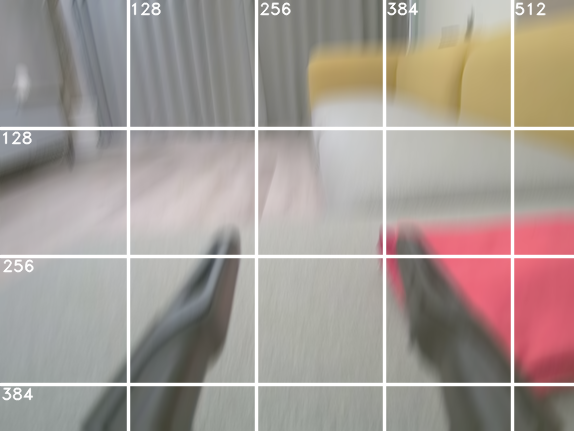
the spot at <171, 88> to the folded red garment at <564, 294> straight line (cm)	384
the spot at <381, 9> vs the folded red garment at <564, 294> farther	spot at <381, 9>
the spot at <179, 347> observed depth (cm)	8
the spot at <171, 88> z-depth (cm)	367
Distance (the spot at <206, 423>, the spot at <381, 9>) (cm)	381
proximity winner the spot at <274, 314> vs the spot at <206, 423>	spot at <206, 423>
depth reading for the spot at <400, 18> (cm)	339
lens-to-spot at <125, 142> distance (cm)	353
